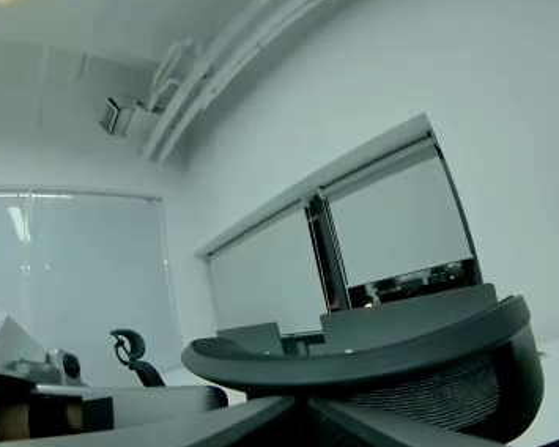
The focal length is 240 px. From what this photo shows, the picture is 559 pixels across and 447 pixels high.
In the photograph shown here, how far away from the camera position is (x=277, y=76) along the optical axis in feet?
5.328

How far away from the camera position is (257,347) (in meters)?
1.393

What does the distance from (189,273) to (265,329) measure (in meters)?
1.106

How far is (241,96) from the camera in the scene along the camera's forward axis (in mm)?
1904

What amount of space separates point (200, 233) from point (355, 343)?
1.653 m

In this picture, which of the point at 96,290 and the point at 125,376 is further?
the point at 96,290

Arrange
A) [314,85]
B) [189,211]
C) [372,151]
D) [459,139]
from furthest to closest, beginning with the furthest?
[189,211], [314,85], [372,151], [459,139]

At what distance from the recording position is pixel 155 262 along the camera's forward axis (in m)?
2.011

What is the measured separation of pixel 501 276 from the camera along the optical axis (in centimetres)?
62.6

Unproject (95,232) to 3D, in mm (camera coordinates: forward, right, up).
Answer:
(1787, -1537, -3)

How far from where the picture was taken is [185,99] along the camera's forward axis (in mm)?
1834

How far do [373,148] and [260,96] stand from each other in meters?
1.004

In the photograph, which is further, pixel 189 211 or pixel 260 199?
pixel 189 211

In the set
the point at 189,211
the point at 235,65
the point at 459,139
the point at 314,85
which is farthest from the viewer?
the point at 189,211

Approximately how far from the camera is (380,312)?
0.880 m

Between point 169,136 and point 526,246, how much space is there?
2.628 meters

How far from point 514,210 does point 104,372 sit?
8.458ft

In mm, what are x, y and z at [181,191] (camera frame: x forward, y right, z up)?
(2416, -984, 347)

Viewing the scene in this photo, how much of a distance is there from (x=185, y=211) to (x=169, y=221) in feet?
0.626

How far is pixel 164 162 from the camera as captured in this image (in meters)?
2.398

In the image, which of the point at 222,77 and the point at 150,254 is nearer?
the point at 222,77

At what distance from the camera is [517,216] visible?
24.45 inches

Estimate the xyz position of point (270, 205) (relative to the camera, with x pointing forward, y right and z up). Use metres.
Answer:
(1.572, -0.061, 0.118)
